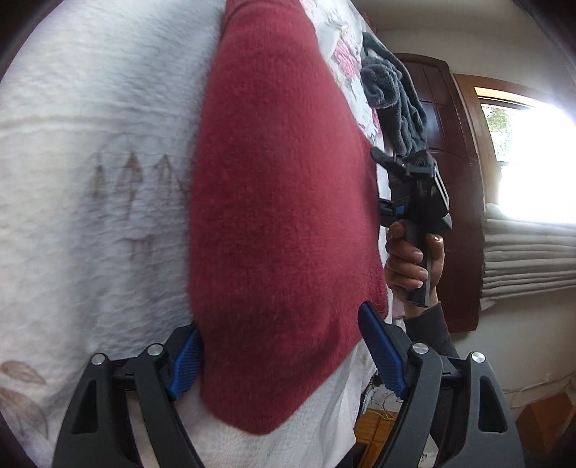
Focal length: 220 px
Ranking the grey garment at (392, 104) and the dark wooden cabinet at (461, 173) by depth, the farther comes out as the dark wooden cabinet.
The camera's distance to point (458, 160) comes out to 86.9 cm.
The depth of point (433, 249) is 24.0 cm.
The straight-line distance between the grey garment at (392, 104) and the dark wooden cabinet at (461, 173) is 75.7 cm.
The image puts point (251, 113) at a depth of 8.1 cm.
